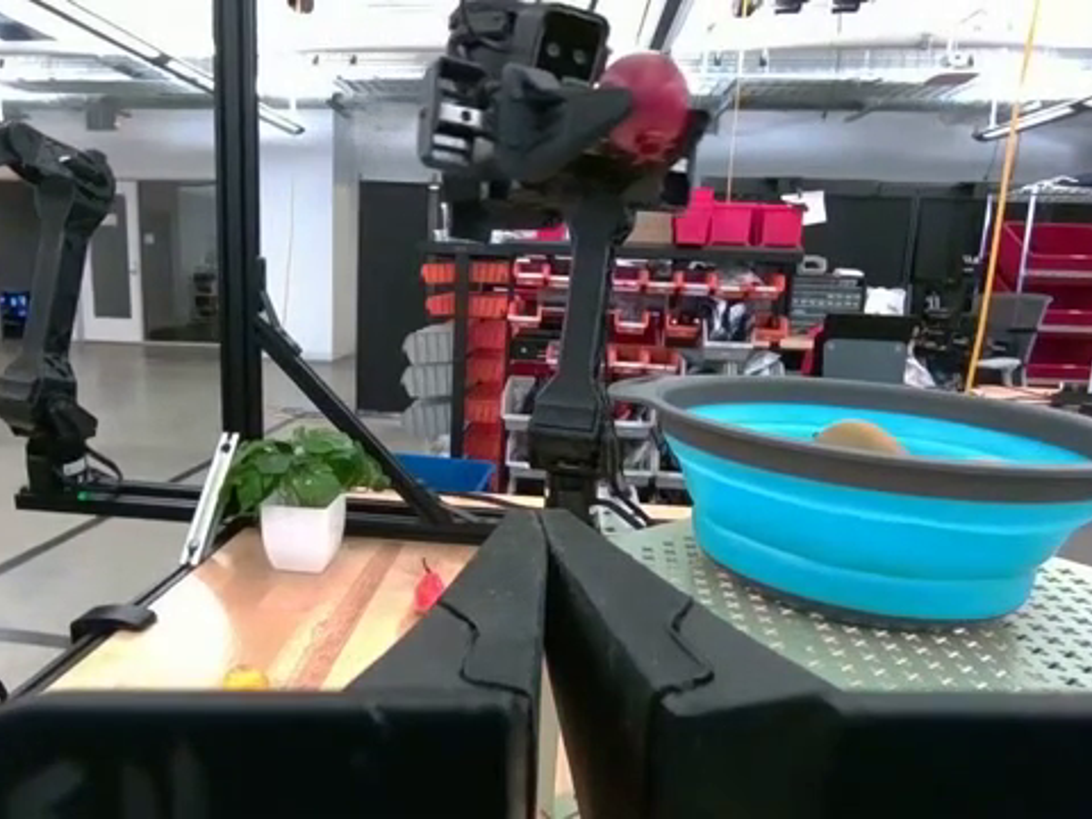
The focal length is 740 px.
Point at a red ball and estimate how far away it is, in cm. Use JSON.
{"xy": [644, 71], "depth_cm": 36.9}
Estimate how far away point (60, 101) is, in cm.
524.2
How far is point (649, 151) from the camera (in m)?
0.385
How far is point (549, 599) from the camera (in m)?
0.085
